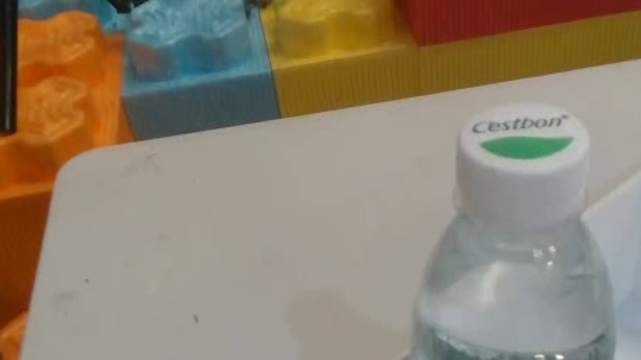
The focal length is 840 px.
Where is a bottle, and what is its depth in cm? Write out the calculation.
Position in the image: (513, 341)
Endpoints: (415, 313), (613, 334)
Span in the image = √((613 − 415)² + (334 − 313)²) = 199 px
True span ≈ 5.4 cm
Depth = focal length × true span ÷ span in the image = 840 × 5.4 ÷ 199 = 22.8 cm
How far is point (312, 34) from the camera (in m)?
0.821
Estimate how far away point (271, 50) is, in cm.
85.1
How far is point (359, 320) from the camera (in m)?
0.419
